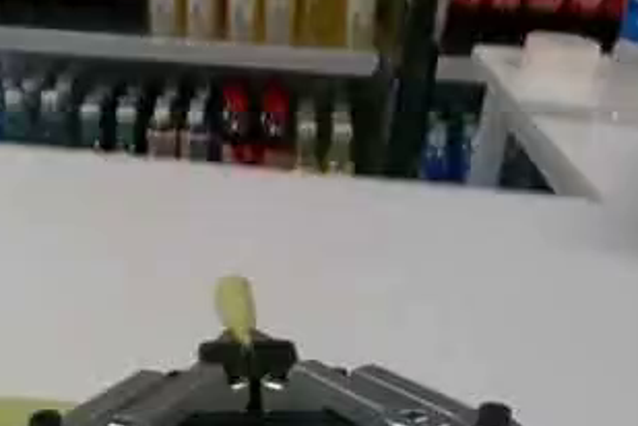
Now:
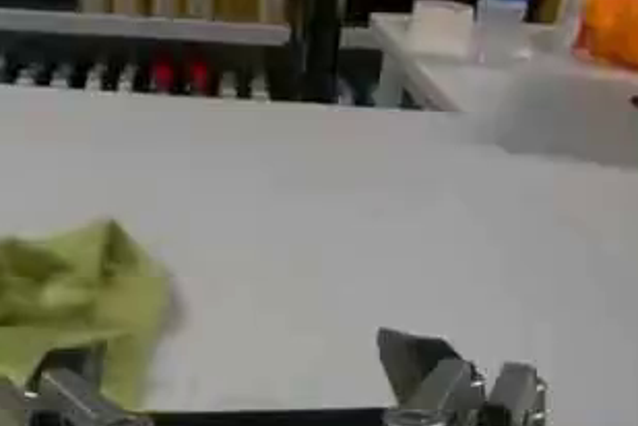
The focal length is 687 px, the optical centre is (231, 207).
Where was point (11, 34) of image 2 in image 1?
[77, 59]
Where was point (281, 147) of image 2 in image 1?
[375, 253]
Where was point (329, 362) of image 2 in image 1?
out of view
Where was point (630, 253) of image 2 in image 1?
out of view
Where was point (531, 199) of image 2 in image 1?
out of view
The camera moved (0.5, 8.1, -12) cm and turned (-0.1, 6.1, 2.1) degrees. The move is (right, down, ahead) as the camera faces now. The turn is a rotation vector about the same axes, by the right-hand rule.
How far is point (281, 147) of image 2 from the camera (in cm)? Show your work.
In image 1: (375, 253)
Lens distortion: small
With the camera's turn undone = (375, 253) rotated by (0.1, -6.1, -2.1) degrees = (302, 247)
Shift in y = 247 − 147 = 100 px
Pixels from centre = 247 − 207 = 40 px
Depth = (focal length × move down − pixels from centre × move ahead) / shift = (687 × 8.1 − 40 × (-12)) / 100 = (5564.7 − (-480)) / 100 = 6044.7 / 100 = 60.4 cm
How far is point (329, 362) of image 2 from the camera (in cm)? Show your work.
In image 1: out of view, so can't triangulate
Estimated depth ≈ 34.4 cm
